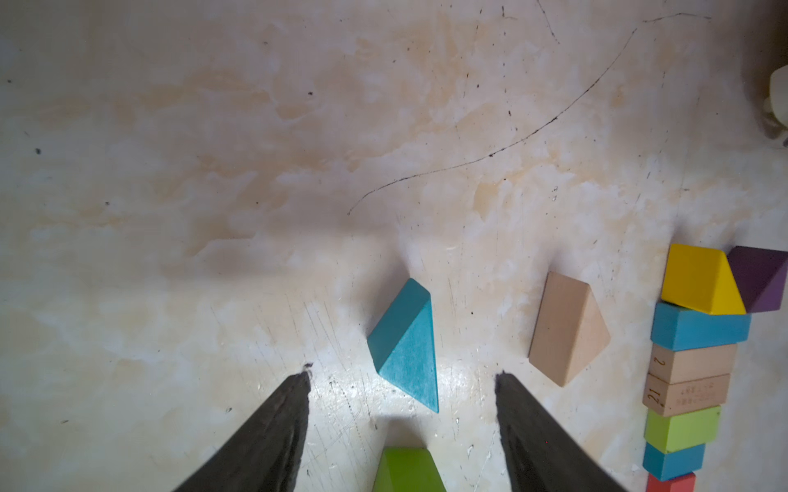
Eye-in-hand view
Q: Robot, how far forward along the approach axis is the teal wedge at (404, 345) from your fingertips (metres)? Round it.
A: 0.03 metres ahead.
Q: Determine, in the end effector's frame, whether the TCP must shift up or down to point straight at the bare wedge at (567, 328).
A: The gripper should go down.
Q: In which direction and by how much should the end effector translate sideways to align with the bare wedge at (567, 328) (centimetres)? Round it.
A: Around 10 centimetres right.
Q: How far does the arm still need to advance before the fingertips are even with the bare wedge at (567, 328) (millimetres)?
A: Roughly 57 millimetres ahead of the tips.
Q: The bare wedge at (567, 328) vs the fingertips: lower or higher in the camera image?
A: In the camera image, the bare wedge at (567, 328) appears higher than the fingertips.
